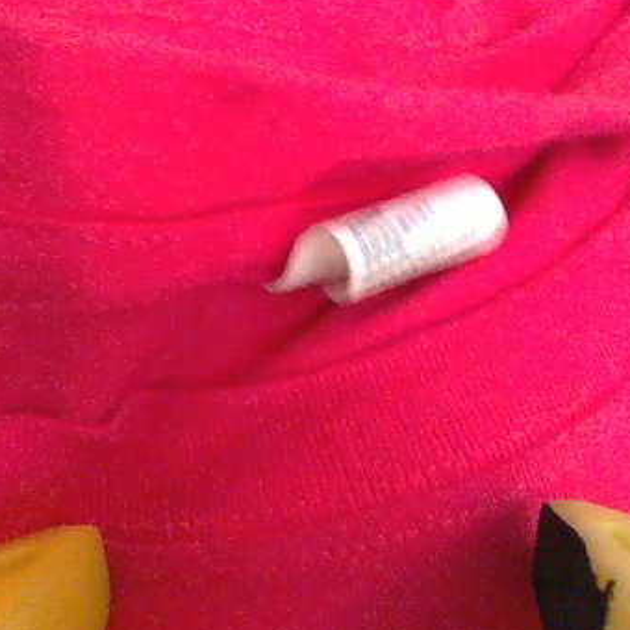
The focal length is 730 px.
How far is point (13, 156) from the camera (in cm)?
9.0
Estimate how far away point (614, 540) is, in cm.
7.9
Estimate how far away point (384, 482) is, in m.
0.101
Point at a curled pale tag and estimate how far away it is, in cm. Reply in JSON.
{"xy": [391, 238], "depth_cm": 10.8}
